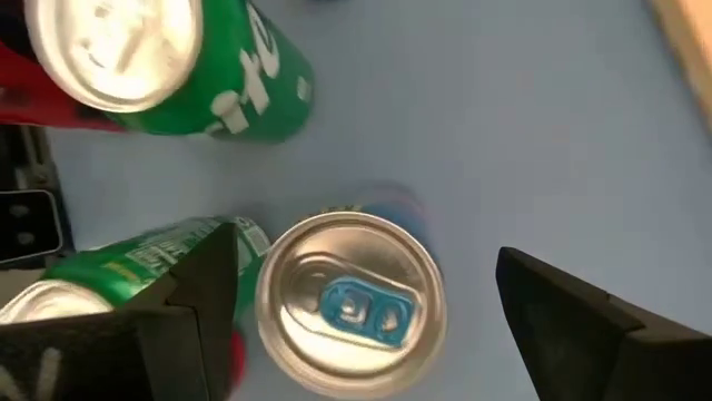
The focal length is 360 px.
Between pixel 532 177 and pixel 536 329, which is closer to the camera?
pixel 536 329

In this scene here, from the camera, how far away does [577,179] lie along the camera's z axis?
0.205 meters

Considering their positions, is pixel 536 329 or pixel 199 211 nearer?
pixel 536 329

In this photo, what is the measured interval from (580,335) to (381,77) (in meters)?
0.178

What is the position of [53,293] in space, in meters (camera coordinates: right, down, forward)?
(-0.100, 0.030, 0.116)

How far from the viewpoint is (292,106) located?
0.180 meters

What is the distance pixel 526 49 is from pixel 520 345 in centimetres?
17.2

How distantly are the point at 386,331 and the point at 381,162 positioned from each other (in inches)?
5.46

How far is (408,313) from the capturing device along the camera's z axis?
9.2cm

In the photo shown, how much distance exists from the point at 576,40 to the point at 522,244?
118 millimetres

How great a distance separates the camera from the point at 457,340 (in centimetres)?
22.3

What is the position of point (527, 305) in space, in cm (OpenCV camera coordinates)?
(4.2, 2.6, 9.1)

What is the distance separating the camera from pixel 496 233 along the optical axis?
214 mm

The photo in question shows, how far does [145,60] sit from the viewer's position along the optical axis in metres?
0.105

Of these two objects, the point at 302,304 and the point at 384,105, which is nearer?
the point at 302,304

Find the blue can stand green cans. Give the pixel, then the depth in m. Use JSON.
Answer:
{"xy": [112, 291], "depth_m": 0.118}

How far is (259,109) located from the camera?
147 mm

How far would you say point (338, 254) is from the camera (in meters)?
0.092
